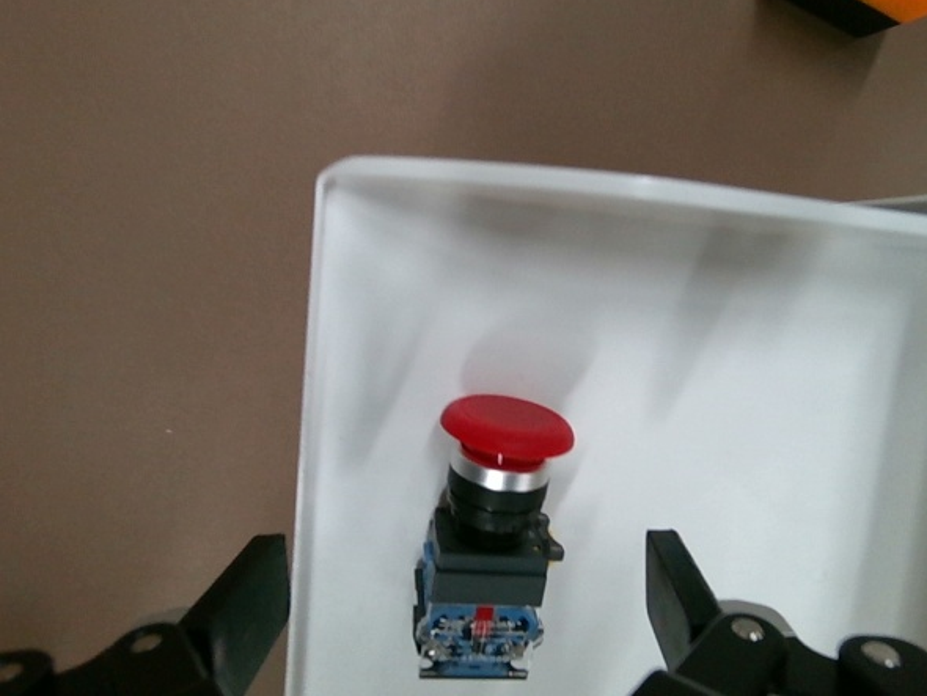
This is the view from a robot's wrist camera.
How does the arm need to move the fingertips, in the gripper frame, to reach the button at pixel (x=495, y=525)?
Right by 0.8 cm / up by 0.3 cm / forward by 0.3 cm.
